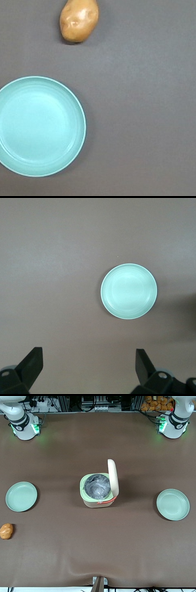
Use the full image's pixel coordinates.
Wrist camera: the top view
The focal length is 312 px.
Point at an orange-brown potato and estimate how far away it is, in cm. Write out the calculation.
Pixel: (78, 16)
Opposite edges: (63, 7), (95, 27)
Size in the image = sqrt((95 - 63)^2 + (27 - 7)^2) = 38 px
True size: about 6.8 cm
Depth = focal length * true size / size in the image = 312 * 6.8 / 38 = 55.8 cm
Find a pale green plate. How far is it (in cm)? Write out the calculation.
Pixel: (35, 126)
Opposite edges: (35, 76), (35, 177)
Size in the image = 177 - 76 = 101 px
True size: about 19.8 cm
Depth = focal length * true size / size in the image = 312 * 19.8 / 101 = 61.2 cm
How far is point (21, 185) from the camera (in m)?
0.65
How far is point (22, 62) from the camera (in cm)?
61.3
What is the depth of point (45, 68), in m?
0.61
